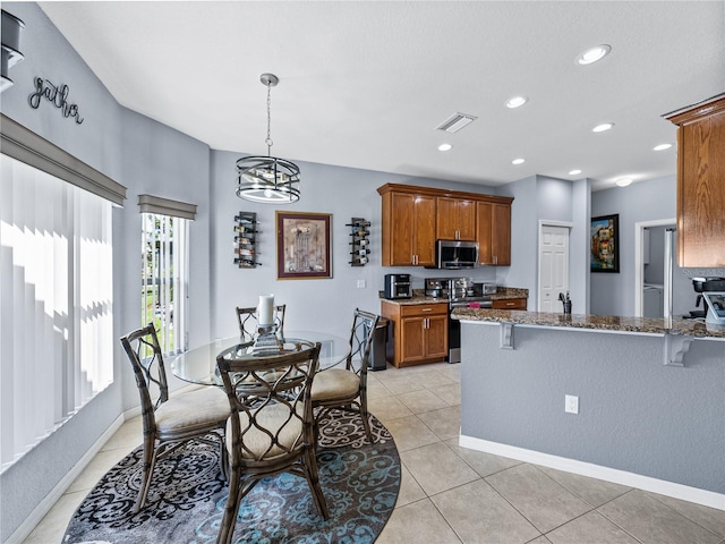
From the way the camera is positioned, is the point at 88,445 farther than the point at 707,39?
Yes

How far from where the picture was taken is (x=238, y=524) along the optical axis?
1653 millimetres

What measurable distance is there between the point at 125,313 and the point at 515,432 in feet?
11.1

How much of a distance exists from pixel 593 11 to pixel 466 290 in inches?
145

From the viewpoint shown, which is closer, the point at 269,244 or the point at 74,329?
the point at 74,329

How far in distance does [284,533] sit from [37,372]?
64.8 inches

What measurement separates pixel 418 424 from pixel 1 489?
2547mm

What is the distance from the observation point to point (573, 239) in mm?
4980

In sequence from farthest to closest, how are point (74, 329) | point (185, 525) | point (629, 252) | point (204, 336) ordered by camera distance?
point (629, 252) → point (204, 336) → point (74, 329) → point (185, 525)

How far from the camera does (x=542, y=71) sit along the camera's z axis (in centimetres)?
216

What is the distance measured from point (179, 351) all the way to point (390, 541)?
9.13ft

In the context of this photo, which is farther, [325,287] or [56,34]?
[325,287]

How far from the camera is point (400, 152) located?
12.4 feet

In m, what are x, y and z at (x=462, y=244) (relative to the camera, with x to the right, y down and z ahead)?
(1.56, -0.43, 4.70)

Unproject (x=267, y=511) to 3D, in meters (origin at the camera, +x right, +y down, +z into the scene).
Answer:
(-0.54, 1.38, 1.74)

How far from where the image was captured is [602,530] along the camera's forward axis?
5.18 feet

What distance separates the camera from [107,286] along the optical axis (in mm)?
2475

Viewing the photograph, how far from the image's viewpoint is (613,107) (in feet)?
8.67

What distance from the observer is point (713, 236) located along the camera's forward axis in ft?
5.74

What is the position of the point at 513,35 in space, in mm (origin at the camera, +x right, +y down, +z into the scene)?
(910, -1421, 1817)

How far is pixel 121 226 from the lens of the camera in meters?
2.67

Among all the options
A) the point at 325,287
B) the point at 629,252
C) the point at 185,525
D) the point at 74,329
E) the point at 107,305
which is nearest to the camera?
the point at 185,525

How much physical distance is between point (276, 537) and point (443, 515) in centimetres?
91
